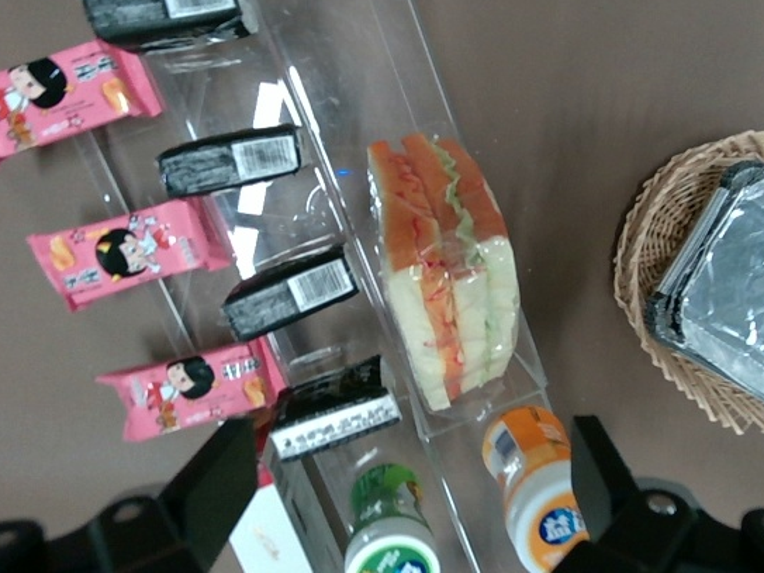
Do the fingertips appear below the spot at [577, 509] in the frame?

No

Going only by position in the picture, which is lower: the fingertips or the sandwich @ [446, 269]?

The fingertips

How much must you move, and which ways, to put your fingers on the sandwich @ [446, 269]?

Right: 0.7 cm; up: 3.4 cm; forward: 5.3 cm

